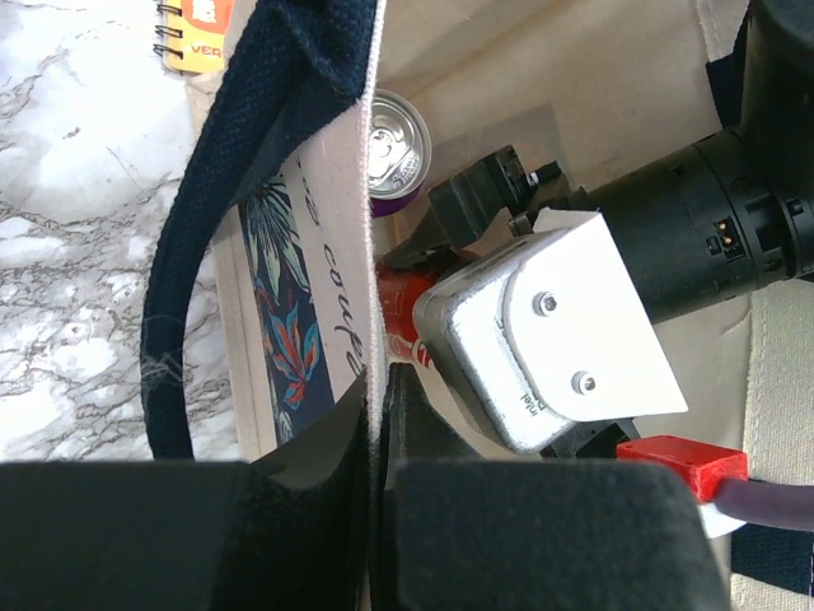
**Question:** Please say distance from gripper finger tip until the navy strap at (x=318, y=35).
**Answer:** 9.1 cm.

**Question:** To center the gripper on the orange spiral notebook, go left or right?
**Answer:** Left.

**Question:** So is the canvas bag at (x=594, y=85) left of the fingers, or right of them?
**Answer:** Right.

**Question:** fingers to the can at (x=400, y=152) how far
**Answer:** 14.1 cm.

**Question:** How far must the jaws travel forward to reach the level of the canvas bag at (x=594, y=85)?
**Answer:** 13.8 cm.

